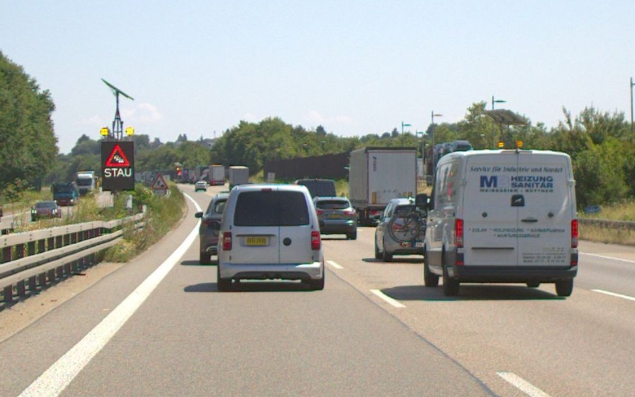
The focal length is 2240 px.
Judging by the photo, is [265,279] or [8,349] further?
[265,279]

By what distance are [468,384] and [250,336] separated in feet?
21.9

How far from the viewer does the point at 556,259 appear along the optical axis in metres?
33.3

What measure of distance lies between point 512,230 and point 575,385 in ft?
48.8

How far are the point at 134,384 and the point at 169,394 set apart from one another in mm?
935

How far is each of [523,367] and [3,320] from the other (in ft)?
32.1

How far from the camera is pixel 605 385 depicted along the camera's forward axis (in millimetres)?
18548

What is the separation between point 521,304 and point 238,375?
1336 cm

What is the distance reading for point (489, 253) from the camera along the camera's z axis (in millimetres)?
33301

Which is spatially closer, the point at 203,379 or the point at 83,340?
the point at 203,379

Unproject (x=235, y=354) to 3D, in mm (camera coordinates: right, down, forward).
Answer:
(-797, 1508, 21781)

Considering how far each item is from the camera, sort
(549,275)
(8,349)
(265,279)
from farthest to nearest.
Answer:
(265,279), (549,275), (8,349)

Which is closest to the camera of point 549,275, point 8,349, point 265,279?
point 8,349

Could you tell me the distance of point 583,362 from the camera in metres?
21.1

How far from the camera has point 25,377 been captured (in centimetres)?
1885

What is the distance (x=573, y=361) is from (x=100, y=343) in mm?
5339

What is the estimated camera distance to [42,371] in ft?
64.1

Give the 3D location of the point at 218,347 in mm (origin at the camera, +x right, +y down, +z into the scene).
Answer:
(-1008, 1516, 22868)

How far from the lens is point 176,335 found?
24.9 meters

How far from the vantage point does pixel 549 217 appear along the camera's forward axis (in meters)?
33.3

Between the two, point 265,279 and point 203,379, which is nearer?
point 203,379

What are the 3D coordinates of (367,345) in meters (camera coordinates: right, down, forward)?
(0.52, 1.53, 23.44)

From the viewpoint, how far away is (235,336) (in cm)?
2487
